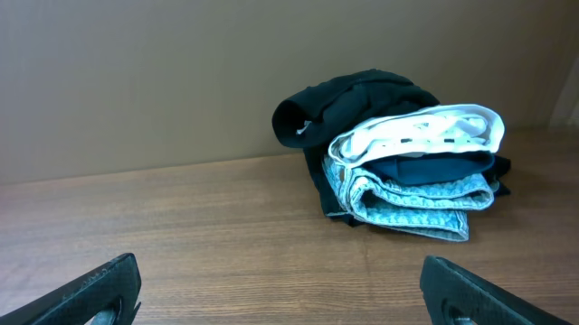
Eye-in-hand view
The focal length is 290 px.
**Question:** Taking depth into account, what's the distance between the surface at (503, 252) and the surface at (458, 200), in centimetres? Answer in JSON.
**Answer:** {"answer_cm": 6.8}

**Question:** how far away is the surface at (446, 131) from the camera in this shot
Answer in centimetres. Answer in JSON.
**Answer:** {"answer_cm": 35.3}

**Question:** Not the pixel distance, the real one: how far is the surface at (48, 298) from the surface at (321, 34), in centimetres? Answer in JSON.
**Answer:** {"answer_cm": 53.3}

